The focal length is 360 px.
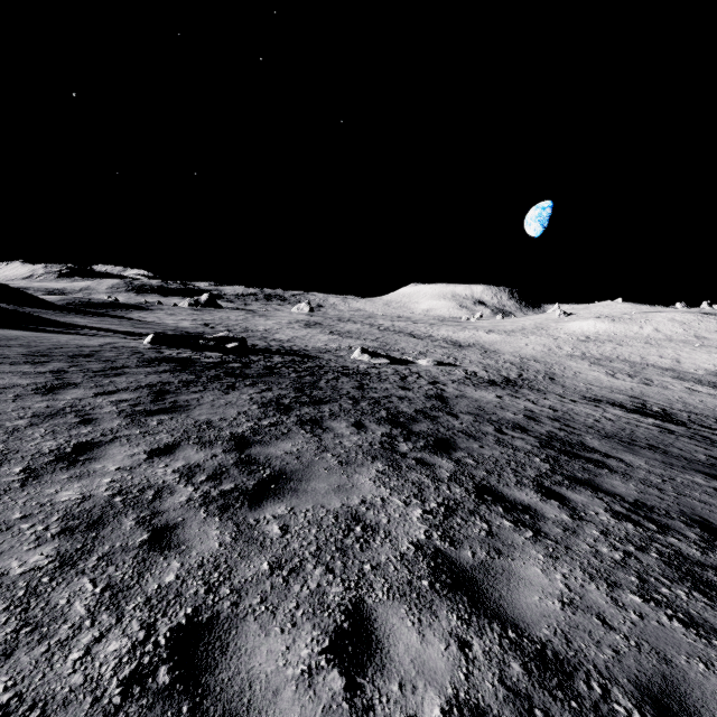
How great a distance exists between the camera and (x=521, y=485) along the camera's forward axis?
5598mm

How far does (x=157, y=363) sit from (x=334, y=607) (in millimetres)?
13147

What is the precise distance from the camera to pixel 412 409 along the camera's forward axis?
11203 mm

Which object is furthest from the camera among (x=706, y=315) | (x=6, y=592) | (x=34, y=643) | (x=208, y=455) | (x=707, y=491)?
(x=706, y=315)

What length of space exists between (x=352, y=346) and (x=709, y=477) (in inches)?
1524

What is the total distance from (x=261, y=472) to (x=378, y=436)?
311cm

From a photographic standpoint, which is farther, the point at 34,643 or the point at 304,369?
the point at 304,369

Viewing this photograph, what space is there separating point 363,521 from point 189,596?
1.88 metres

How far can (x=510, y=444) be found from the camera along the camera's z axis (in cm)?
830

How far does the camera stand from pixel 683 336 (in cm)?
5309

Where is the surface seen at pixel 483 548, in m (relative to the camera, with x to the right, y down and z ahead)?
(1.28, 1.94, 3.67)

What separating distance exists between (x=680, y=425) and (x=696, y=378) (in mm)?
25820

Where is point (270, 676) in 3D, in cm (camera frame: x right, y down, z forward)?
(-52, 188, 212)

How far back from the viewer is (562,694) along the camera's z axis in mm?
2178

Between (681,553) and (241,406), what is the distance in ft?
26.1

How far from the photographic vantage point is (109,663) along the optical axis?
2082 millimetres

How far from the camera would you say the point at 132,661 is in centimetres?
211

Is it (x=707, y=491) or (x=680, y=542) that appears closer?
(x=680, y=542)

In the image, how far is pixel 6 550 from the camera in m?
2.90

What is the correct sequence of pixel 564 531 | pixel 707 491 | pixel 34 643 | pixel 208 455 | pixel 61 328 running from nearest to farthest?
pixel 34 643 < pixel 564 531 < pixel 208 455 < pixel 707 491 < pixel 61 328

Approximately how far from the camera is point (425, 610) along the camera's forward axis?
2.76m

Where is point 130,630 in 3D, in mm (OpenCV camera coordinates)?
(-1473, 1755, 2316)

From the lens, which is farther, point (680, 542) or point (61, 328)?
point (61, 328)
